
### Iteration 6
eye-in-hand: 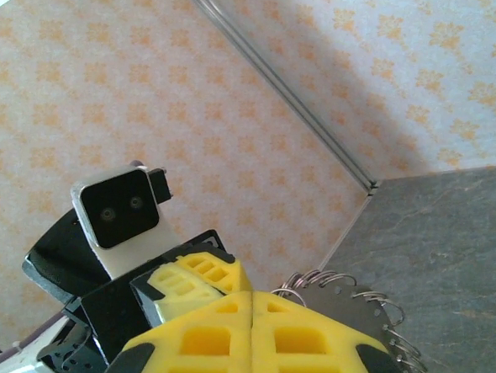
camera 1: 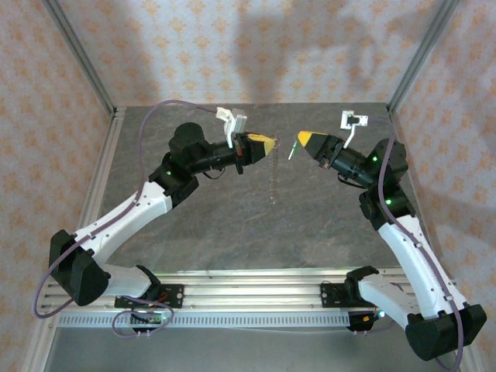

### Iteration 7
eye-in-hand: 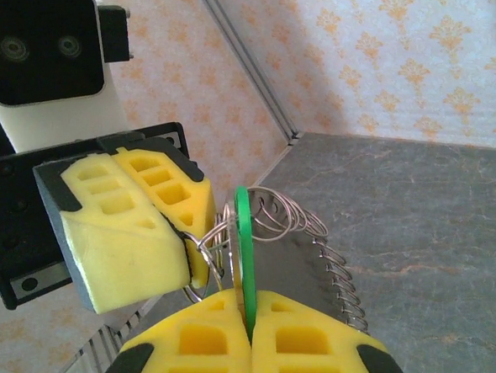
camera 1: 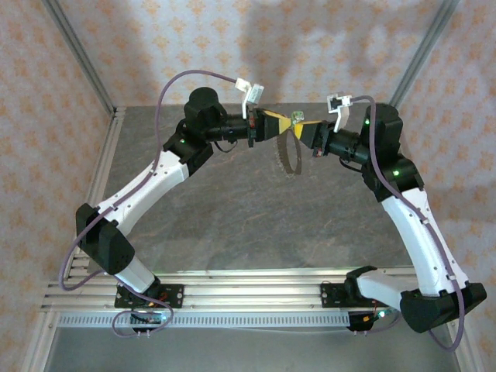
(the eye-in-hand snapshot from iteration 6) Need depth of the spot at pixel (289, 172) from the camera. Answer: 91.3 cm
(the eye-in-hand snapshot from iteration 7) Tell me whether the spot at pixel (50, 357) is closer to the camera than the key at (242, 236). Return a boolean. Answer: false
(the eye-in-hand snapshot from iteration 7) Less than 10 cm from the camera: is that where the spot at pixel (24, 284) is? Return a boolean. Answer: false
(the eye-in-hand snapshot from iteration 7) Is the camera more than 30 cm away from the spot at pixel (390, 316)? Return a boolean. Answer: true
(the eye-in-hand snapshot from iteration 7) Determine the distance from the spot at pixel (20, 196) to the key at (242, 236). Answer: 10.4 cm
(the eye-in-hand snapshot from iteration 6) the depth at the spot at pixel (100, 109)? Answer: 75.4 cm
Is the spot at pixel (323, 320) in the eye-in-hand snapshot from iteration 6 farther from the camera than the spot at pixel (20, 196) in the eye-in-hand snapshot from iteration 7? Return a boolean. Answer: false
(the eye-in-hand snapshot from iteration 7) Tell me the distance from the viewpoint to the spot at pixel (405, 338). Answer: 43.7 cm
